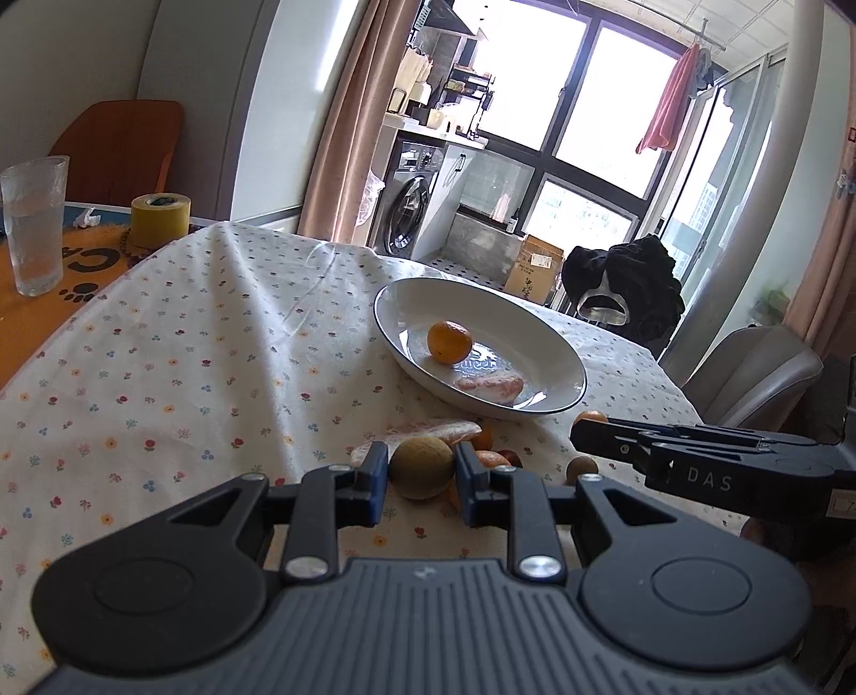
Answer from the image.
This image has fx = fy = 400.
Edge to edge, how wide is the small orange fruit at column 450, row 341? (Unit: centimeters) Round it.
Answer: around 4 centimeters
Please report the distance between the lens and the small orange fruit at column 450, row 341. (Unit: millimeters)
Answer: around 342 millimeters
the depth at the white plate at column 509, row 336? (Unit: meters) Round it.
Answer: around 0.42 meters
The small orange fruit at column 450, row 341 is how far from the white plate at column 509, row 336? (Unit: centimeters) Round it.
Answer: around 11 centimeters
